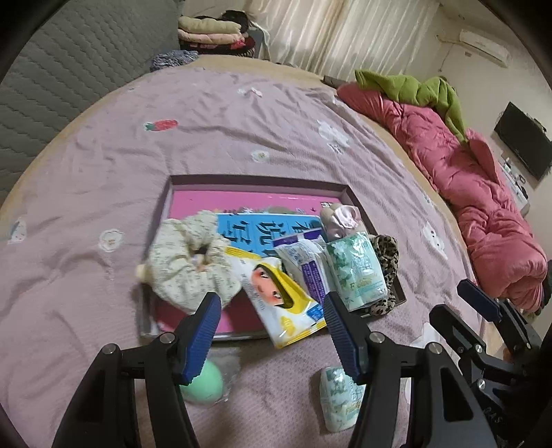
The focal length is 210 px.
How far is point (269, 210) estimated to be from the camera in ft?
1.03

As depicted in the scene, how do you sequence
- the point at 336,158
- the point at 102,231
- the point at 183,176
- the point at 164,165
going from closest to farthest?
the point at 102,231, the point at 183,176, the point at 164,165, the point at 336,158

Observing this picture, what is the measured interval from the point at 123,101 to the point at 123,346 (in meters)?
0.64

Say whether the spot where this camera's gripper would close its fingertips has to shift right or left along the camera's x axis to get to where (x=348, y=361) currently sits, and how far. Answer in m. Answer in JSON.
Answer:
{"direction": "right", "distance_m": 0.031}

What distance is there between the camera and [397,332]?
0.24 m

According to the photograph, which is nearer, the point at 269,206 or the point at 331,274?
the point at 331,274

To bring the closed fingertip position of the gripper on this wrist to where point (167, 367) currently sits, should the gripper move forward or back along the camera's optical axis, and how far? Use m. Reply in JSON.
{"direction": "back", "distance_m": 0.073}

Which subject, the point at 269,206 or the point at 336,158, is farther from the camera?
the point at 336,158

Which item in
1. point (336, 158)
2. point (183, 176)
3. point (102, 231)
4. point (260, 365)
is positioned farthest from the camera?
point (336, 158)

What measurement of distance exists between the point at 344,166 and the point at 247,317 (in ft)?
1.22

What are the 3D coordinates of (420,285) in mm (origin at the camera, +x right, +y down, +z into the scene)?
(261, 79, 305)

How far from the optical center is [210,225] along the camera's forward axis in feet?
0.64

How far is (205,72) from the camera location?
0.63 metres

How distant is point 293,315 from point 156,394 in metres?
0.14

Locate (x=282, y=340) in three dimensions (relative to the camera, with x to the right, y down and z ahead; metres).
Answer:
(0.007, 0.075, 0.148)

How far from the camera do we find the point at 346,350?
0.254 feet

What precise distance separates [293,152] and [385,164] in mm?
309

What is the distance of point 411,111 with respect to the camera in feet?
2.21

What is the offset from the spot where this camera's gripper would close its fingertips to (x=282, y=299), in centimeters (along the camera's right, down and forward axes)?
(0.7, 1.6, 4.9)

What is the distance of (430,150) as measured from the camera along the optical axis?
24.26 inches

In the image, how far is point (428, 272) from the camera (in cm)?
32.4

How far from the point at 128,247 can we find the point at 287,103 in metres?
0.60

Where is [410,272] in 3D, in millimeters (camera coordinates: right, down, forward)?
(240, 56, 313)

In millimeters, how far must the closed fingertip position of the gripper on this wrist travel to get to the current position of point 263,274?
64

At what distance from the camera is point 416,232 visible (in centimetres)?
37.8

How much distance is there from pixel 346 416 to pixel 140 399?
0.21 metres

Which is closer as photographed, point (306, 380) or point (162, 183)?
point (306, 380)
